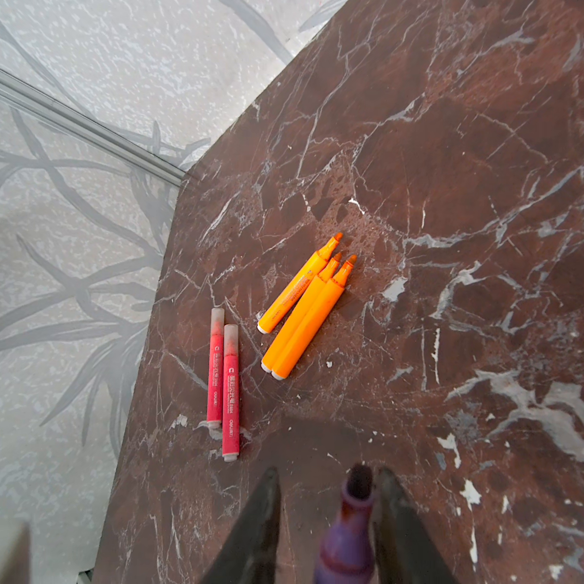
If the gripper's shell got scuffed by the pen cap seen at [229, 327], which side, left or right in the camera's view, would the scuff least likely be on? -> right
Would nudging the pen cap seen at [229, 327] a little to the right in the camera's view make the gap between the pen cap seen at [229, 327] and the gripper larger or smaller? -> smaller
